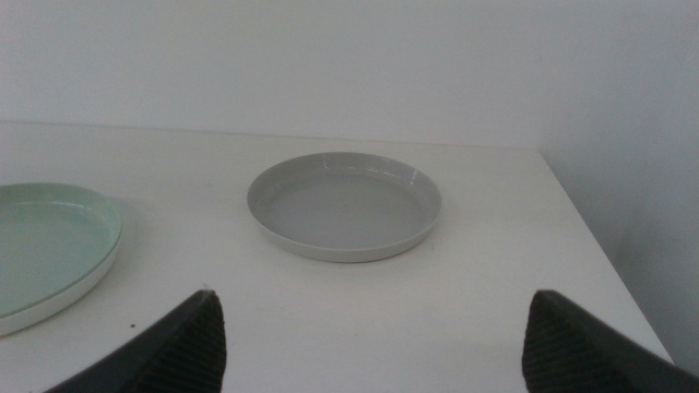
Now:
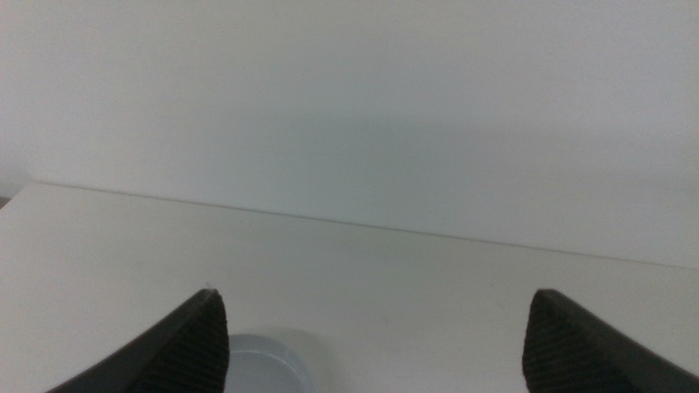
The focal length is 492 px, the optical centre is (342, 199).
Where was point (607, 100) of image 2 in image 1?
out of view
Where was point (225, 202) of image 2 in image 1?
[30, 112]
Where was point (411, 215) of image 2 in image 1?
[238, 111]
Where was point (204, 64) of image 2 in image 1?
out of view
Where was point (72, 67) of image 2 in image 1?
out of view
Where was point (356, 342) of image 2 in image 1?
[166, 197]
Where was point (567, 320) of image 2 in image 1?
on the gripper
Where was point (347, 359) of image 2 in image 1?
[153, 209]
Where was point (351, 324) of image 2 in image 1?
[162, 187]
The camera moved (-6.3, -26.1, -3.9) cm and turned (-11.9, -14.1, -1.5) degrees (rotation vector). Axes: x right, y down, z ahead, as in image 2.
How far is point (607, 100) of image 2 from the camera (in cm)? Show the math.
In image 1: out of view, so can't triangulate
Estimated depth ≈ 49.9 cm
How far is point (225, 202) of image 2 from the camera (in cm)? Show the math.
In image 1: (30, 112)
Lens distortion: small
Without the rotation = (30, 112) rotated by (11.9, 14.1, 1.5) degrees = (171, 11)
Disparity in y = 11 - 202 = -191 px
Pixels from centre = 11 - 199 = -188 px
Depth = (focal length · move down - pixels from centre · move ahead) / disparity = (492 · (-26.1) - (-188) · (-3.9)) / (-191) = (-12841.2 - 733.2) / (-191) = -13574.4 / (-191) = 71.1 cm
